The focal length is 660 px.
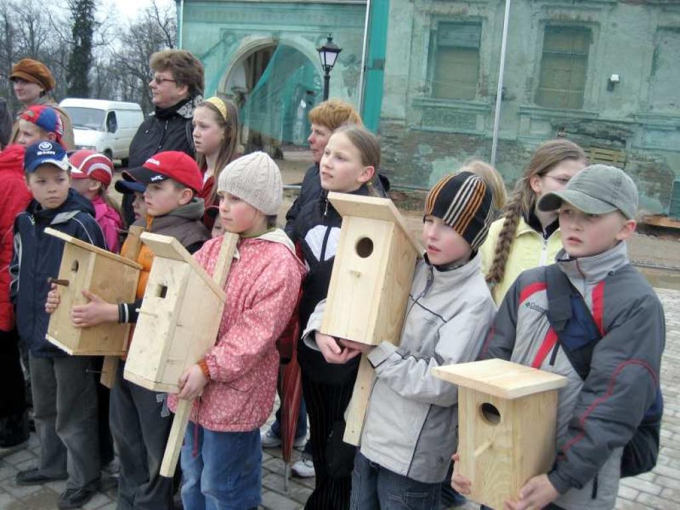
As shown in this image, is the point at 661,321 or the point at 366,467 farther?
the point at 366,467

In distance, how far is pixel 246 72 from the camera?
24438 millimetres

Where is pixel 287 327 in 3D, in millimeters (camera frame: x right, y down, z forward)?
(-241, 333, 3051)

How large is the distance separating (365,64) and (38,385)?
17.9 meters

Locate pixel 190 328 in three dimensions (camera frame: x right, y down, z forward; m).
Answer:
(-0.57, 0.28, 2.54)

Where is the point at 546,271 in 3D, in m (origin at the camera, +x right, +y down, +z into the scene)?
(0.69, 0.05, 2.20)

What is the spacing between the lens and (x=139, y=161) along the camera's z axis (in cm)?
419

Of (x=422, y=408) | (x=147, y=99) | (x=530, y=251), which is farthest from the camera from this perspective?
(x=147, y=99)

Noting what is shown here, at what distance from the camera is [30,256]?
348 cm

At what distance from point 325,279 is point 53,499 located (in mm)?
1971

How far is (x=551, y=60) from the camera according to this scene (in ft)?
59.6

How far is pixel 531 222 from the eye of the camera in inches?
120

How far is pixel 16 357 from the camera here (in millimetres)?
4094

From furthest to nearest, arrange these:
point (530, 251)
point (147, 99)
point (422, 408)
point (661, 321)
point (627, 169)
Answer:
1. point (147, 99)
2. point (627, 169)
3. point (530, 251)
4. point (422, 408)
5. point (661, 321)

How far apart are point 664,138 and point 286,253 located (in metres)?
17.4

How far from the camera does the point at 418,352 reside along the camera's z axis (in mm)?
2402

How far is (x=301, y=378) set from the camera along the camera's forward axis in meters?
3.38

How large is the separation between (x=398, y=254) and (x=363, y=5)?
20.0m

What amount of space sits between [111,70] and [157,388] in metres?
49.4

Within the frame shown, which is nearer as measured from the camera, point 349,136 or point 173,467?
point 173,467

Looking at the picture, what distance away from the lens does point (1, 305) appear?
151 inches

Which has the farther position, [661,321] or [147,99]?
[147,99]

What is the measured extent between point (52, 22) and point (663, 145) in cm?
4191
